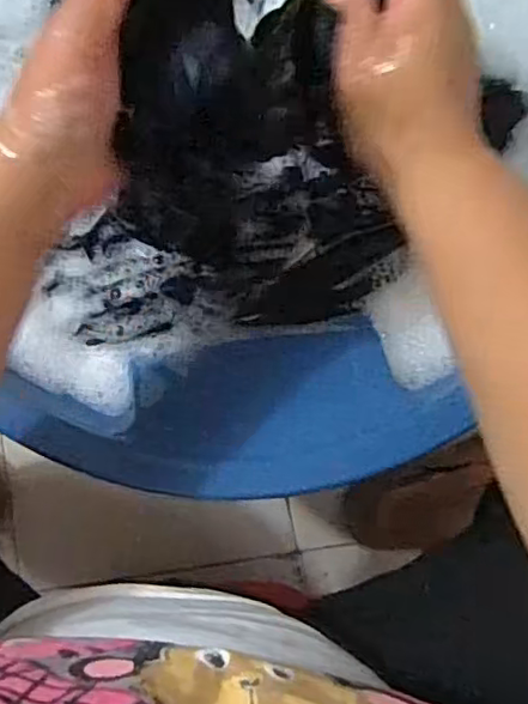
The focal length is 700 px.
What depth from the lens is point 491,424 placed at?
0.341 meters

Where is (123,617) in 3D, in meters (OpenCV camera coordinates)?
(-0.070, 0.128, 0.333)

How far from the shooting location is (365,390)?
44.4cm

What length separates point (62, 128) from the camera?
0.242m

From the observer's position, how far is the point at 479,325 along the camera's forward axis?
0.334 meters

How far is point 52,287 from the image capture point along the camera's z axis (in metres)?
0.434

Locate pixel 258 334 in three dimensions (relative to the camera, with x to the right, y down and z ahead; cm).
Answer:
(-0.8, -1.1, 44.4)

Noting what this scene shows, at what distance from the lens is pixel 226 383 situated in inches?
17.05

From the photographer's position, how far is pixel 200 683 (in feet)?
0.766

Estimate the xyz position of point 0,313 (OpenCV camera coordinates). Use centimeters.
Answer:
(-10.8, -1.6, 27.0)

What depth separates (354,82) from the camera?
32.1cm

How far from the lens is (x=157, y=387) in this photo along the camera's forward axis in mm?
420
